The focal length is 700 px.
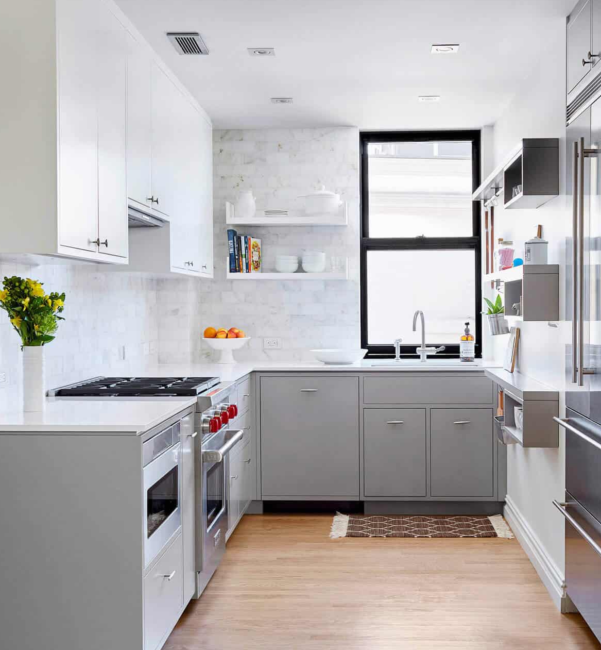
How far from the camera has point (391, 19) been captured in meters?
3.01

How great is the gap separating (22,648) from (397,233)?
12.0ft

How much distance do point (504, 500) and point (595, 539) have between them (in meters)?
1.86

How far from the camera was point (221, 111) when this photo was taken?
446cm

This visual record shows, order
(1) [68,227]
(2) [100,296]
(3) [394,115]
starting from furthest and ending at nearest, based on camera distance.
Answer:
(3) [394,115]
(2) [100,296]
(1) [68,227]

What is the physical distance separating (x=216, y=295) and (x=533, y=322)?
90.5 inches

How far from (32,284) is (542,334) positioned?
7.53 feet

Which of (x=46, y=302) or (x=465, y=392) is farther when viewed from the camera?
(x=465, y=392)

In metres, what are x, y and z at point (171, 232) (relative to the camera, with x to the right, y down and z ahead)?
(-0.68, -0.48, 3.68)

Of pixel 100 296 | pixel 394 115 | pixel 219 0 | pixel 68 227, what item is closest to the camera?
pixel 68 227

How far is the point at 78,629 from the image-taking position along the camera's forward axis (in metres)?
2.24

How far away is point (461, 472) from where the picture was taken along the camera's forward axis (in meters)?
4.30

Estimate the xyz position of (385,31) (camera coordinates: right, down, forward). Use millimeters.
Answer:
(383, -1311, 3132)

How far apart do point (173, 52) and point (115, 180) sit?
0.93 meters

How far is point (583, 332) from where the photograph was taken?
8.54ft

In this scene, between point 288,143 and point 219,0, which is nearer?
point 219,0

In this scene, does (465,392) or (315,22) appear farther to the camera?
(465,392)

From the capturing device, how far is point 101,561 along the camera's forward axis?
2.25m

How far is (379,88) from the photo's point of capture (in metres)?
3.98

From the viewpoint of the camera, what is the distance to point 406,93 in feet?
13.3

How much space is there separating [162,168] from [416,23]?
4.61ft

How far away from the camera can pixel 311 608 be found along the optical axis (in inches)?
119

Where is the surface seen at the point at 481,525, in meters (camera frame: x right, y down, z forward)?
(1.07, 1.19, 4.14)
